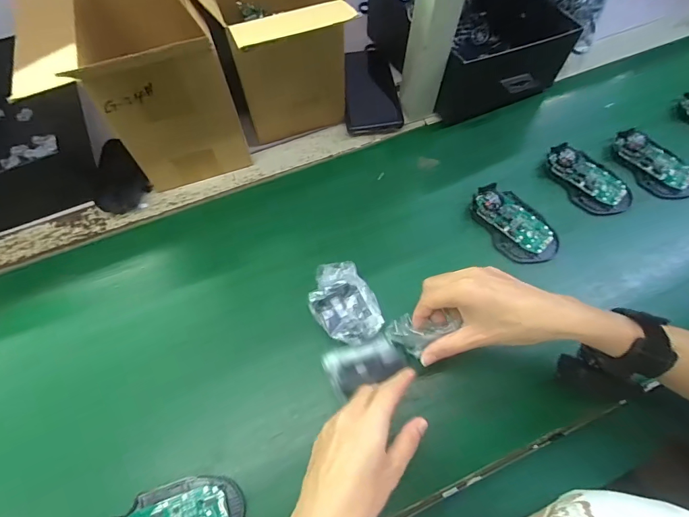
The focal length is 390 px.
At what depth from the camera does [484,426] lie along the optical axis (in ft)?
1.483

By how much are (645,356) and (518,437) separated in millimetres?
161

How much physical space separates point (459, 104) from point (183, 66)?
15.16 inches

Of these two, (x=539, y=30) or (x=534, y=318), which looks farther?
(x=539, y=30)

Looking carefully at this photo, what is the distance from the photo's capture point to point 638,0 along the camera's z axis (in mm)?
881

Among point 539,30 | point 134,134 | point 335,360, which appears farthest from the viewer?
point 539,30

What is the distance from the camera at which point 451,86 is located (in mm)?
540

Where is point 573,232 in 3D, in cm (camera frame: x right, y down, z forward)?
(30.3, -3.4, 51.5)

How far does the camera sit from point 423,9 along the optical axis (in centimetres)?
43.3

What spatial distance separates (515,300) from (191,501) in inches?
13.54

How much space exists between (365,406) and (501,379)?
0.196m

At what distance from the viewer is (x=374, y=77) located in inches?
27.99

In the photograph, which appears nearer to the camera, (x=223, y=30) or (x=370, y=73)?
(x=223, y=30)

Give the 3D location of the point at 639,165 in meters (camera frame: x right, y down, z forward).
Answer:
(0.425, -0.134, 0.564)

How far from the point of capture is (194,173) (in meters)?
0.492

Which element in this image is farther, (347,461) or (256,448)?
(256,448)

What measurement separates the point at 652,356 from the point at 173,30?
0.652 m

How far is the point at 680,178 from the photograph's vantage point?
56.1cm

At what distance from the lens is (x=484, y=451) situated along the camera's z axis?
0.449 meters

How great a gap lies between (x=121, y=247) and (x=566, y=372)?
2.070ft

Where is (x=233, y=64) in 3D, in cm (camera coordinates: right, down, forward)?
(-12.2, -21.4, 43.0)

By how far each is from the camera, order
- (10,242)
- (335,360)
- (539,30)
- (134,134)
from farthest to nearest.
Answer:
(539,30) > (10,242) > (134,134) > (335,360)

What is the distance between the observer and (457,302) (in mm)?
348
